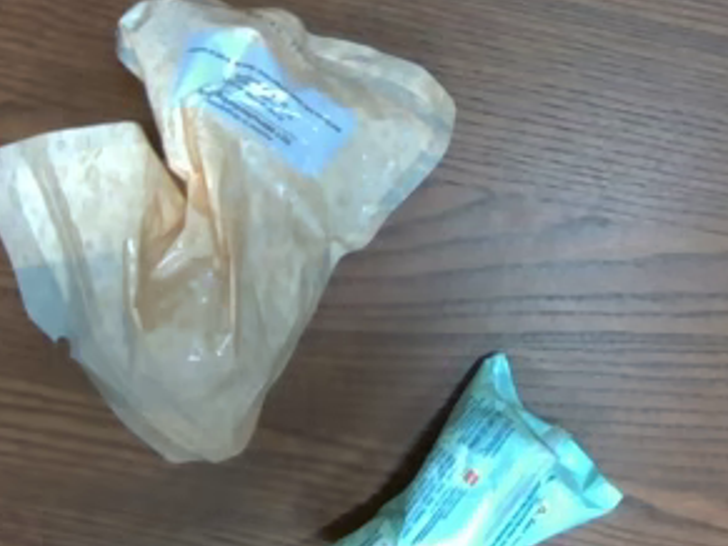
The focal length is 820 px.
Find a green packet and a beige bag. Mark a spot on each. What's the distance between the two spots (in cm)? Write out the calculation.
Green packet: at (511, 484), depth: about 34.2 cm
Beige bag: at (173, 266), depth: about 30.6 cm
Offset in the image plane: about 15.8 cm
Depth offset = 34.2 - 30.6 = 3.6 cm
Straight-line distance = sqrt(offset in the image plane^2 + depth offset^2) = sqrt(15.8^2 + 3.6^2) = 16.2 cm
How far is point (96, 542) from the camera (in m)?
0.371
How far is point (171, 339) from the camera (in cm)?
31.5
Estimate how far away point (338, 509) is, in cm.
37.6
